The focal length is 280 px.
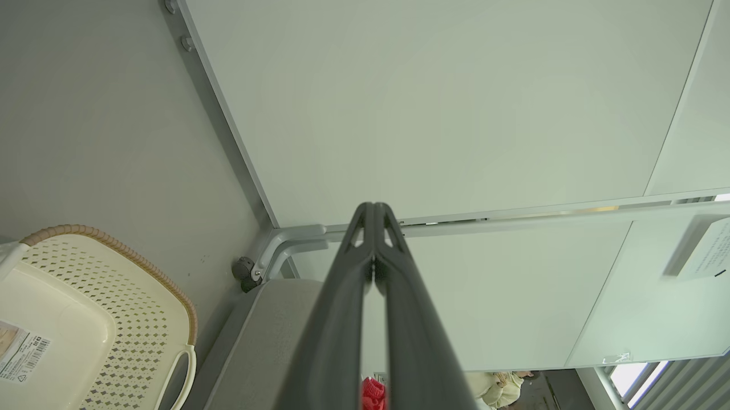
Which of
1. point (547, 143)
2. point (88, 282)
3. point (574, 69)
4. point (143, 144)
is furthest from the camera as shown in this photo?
point (547, 143)

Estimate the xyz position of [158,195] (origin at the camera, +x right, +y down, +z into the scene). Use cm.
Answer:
(-44.2, -0.1, 59.2)

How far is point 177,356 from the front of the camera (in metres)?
0.435

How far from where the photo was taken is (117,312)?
0.452 meters

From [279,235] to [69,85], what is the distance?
24.97 inches

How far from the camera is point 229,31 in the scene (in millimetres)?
634

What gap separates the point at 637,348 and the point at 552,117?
4.469ft

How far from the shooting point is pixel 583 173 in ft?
2.533

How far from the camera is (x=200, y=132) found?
2.416ft

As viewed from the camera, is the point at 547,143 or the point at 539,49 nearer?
the point at 539,49

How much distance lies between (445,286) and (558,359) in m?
0.805

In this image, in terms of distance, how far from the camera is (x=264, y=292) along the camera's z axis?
0.745 meters

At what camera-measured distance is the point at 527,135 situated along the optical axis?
72.5 cm

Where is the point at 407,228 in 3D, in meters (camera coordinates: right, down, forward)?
(0.143, 0.105, 0.915)

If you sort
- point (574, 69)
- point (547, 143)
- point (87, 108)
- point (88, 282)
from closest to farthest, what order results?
point (88, 282)
point (87, 108)
point (574, 69)
point (547, 143)

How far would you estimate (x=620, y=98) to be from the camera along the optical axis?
65.1cm

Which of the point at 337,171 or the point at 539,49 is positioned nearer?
the point at 539,49

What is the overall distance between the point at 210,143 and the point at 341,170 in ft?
1.217

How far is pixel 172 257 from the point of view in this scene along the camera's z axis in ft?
2.007

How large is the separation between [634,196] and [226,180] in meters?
1.217

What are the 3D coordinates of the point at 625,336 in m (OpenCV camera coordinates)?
(1.181, 0.636, 1.197)

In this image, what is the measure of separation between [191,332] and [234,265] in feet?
1.221

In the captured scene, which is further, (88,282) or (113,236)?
(113,236)
